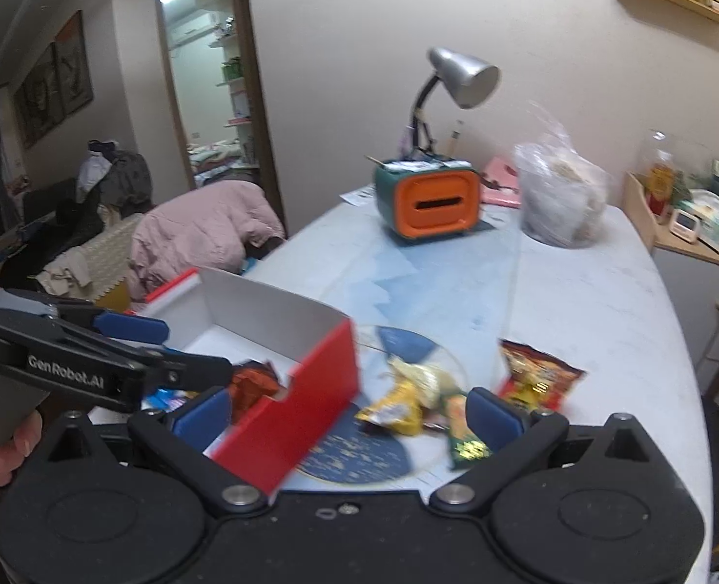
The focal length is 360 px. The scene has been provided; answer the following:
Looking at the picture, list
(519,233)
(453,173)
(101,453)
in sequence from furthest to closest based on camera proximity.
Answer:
(519,233) → (453,173) → (101,453)

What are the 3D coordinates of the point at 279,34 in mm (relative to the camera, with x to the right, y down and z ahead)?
(-275, -915, 1027)

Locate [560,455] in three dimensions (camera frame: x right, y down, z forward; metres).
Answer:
(0.052, 0.042, 0.077)

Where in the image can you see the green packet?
(464,434)

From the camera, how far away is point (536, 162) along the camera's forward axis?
0.623 meters

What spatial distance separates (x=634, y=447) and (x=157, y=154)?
2.274m

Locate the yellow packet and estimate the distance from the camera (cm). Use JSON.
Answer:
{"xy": [397, 410], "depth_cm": 34.1}

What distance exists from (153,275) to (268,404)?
966mm

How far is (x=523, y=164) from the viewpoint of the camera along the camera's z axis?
646 millimetres

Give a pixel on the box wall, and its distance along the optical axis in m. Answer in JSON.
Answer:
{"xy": [304, 403], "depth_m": 0.314}

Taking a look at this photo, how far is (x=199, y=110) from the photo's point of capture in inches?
136.39

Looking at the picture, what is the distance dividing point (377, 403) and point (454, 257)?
0.373 m

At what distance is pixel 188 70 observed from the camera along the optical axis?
3191 millimetres

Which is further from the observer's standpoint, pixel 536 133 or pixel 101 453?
pixel 536 133

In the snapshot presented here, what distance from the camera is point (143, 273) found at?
1.048 m

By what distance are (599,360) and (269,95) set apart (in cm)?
130.9

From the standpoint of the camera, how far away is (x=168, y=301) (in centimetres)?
44.7

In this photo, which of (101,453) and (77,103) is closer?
(101,453)

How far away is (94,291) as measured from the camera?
4.796 ft

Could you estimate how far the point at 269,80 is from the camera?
3.771 ft
